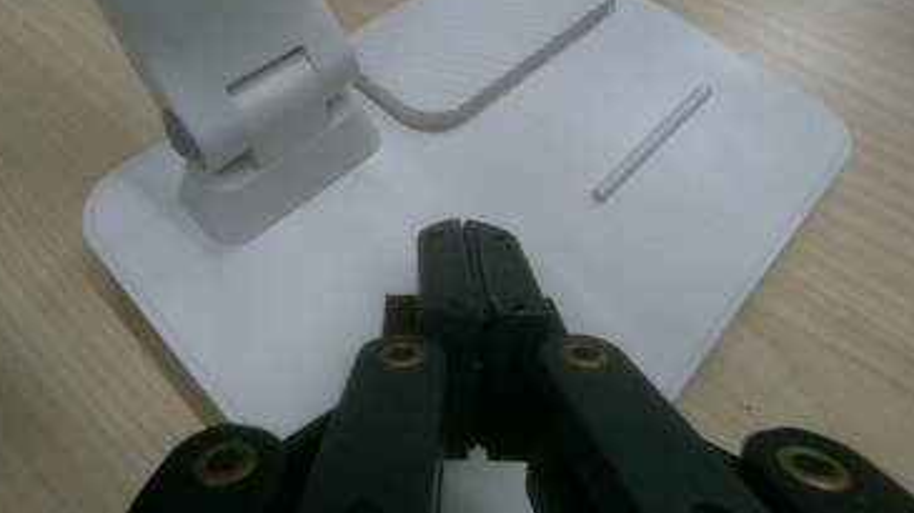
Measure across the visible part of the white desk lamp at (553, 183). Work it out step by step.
Real size ≈ 17.9 cm
Edges: (101, 183), (827, 183)
Size in pixels = 827 - 101 = 726 px
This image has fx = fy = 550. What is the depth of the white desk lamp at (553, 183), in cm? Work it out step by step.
Distance = focal length · real size / size in pixels = 550 · 17.9 / 726 = 13.6 cm
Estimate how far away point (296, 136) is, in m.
0.118
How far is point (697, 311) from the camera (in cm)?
11.8
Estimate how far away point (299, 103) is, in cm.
11.4
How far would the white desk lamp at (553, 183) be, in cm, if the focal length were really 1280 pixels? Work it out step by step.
Distance = focal length · real size / size in pixels = 1280 · 17.9 / 726 = 31.6 cm
